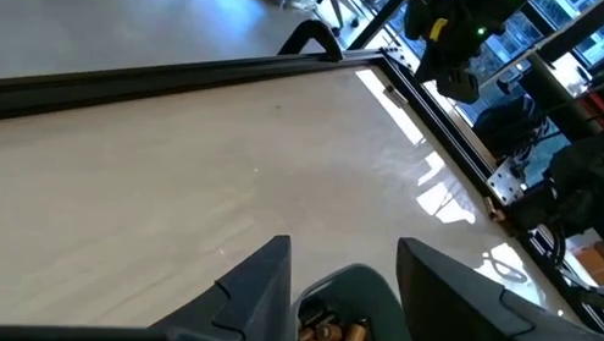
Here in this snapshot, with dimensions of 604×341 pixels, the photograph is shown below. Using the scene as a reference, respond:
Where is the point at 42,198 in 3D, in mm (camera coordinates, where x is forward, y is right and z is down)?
(257, -172, 19)

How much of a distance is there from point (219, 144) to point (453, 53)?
0.319 m

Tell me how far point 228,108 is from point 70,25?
1420mm

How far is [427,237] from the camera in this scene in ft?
1.619

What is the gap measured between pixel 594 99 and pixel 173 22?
5.477 feet

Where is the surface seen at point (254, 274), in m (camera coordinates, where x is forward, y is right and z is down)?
(0.079, -0.010, 0.021)

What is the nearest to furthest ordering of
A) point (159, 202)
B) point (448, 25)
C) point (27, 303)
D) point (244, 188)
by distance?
point (27, 303) → point (159, 202) → point (244, 188) → point (448, 25)

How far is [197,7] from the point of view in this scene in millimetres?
2041

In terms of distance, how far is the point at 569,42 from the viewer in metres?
0.911

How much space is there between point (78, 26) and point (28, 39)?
0.692ft

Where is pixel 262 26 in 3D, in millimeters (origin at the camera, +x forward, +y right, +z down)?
(2313, -227, -830)

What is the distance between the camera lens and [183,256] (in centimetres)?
29.2

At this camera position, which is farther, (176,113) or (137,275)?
(176,113)

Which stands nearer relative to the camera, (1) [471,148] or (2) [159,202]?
(2) [159,202]

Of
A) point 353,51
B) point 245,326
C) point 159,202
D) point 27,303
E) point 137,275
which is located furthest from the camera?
point 353,51

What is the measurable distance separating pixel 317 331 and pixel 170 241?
130 millimetres

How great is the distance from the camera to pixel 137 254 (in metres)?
0.272

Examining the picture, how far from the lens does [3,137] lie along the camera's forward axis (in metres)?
0.265

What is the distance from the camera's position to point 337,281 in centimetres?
30.4

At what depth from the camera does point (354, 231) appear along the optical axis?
0.420m

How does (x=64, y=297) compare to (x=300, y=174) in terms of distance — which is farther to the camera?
(x=300, y=174)

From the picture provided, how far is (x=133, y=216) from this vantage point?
286 mm

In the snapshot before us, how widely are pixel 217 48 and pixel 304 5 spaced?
980mm
